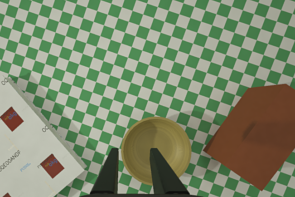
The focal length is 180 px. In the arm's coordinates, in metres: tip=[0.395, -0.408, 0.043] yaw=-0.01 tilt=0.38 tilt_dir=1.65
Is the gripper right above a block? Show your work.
Block: at (261, 132)
Spot straight below the gripper: (133, 133)
Gap right in the picture: about 0.135 m
Gap up in the picture: about 0.011 m
Picture right, in the arm's axes = (cos(yaw), sin(yaw)) = (cos(-0.01), sin(-0.01)) = (1.000, -0.010)
Picture up, in the arm's axes = (-sin(yaw), cos(yaw)) = (0.010, 1.000)
Move = gap right * picture right + gap up * picture up = 0.135 * (1.000, -0.010) + 0.011 * (0.010, 1.000) = (0.135, 0.010) m
New position = tip + move = (0.395, -0.408) + (0.135, 0.010) = (0.530, -0.398) m
Length of the move = sqrt(0.135^2 + 0.010^2) = 0.135 m
Lined up (within 0.02 m)? 0.135 >= 0.02, so no
